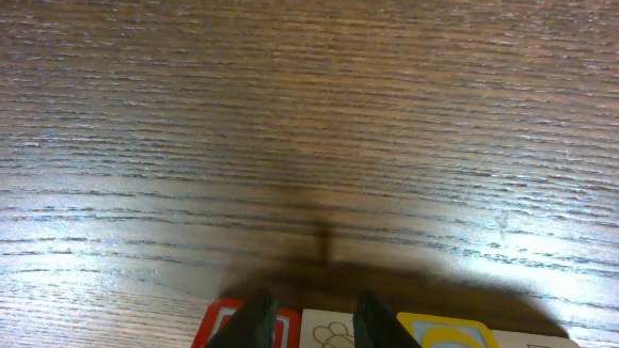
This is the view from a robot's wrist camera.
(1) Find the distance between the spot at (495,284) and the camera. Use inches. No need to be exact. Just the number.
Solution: 4
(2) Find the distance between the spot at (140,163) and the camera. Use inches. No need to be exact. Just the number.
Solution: 4
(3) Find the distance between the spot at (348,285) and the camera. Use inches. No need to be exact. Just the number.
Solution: 4
